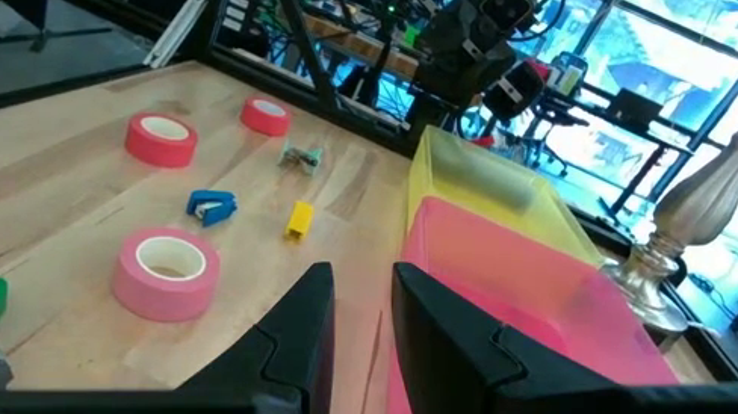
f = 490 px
At what distance from the camera does the point at column 595, row 153 appear?
A: 4.05 m
B: 2.03 m

A: 4.05 m

I want to know how far the point at column 563, row 70 is from the point at column 203, row 179.
A: 3.73 m
B: 7.97 m
C: 2.55 m
D: 5.45 m

A: 3.73 m

More than 0.7 m between the camera and the point at column 422, row 15?
A: No
B: Yes

A: No

Check which of the point at column 584, row 70 and the point at column 203, row 179 is farther from the camera.
A: the point at column 584, row 70
B: the point at column 203, row 179

A: the point at column 584, row 70

What's the depth to the point at column 563, row 70?
A: 15.02 m
B: 7.44 m
C: 3.69 m

C: 3.69 m

Report the depth value at the point at column 198, row 165.
A: 0.99 m
B: 0.46 m

B: 0.46 m

Estimate depth: the point at column 710, row 73.
A: 3.83 m
B: 8.32 m

A: 3.83 m

